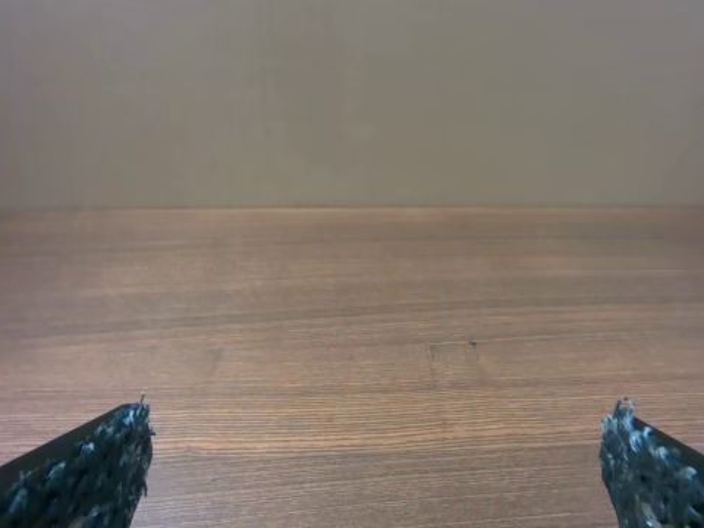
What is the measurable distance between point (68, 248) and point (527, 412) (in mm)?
493

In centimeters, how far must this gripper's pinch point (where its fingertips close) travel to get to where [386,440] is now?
22.2

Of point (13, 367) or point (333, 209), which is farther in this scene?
point (333, 209)

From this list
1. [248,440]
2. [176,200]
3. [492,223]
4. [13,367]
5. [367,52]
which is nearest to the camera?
[248,440]

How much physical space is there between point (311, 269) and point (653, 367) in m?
0.32

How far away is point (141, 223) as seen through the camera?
585 millimetres

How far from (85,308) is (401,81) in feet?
1.33

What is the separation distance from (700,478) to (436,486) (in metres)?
0.23

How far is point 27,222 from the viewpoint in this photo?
1.934ft

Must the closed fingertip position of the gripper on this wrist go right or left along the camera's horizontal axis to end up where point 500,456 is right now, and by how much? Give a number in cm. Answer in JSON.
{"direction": "right", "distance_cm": 8.7}

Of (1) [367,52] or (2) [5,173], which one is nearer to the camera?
(1) [367,52]

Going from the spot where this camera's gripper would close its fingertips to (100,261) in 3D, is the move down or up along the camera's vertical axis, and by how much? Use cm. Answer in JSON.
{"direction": "up", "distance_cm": 3.6}

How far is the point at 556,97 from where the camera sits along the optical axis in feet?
1.85

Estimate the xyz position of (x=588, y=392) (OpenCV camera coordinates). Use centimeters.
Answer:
(17.3, 9.4, 33.4)

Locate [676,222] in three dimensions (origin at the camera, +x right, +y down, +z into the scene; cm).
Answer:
(42.3, -5.4, 58.8)

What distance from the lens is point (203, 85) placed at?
55.8 cm

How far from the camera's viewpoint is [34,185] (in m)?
0.61

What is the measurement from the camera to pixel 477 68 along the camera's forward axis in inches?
21.60

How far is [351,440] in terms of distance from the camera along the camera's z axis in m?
0.30

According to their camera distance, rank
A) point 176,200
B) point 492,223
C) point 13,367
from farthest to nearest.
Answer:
point 176,200
point 492,223
point 13,367

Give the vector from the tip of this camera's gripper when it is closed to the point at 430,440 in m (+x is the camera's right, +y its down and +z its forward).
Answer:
(0.045, 0.079, 0.206)

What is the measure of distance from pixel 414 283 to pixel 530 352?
13.4 cm

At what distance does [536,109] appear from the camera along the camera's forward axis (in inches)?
22.51

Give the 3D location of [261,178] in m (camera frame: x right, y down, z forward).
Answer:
(-0.113, -0.109, 0.613)

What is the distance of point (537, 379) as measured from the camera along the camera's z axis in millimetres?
347

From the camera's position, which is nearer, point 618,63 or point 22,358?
point 22,358

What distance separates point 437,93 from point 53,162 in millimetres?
472
